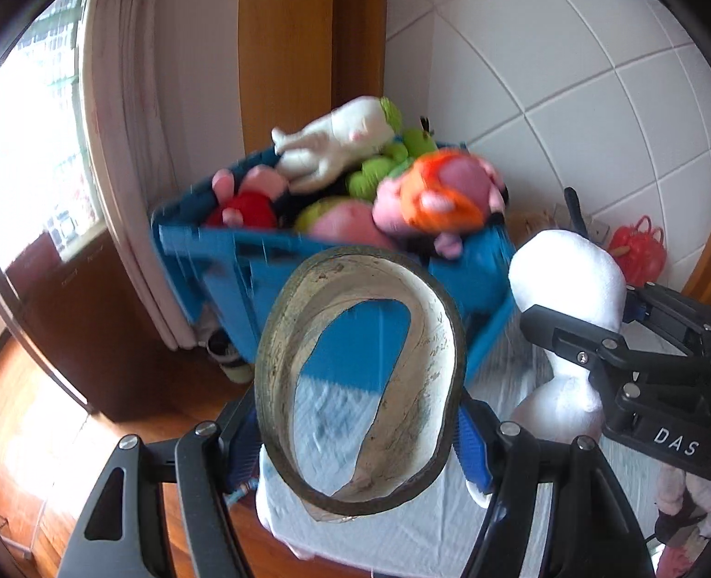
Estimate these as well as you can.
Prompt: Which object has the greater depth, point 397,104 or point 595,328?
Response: point 397,104

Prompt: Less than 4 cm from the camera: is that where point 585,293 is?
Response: No

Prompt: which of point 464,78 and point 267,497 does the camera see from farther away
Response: point 464,78

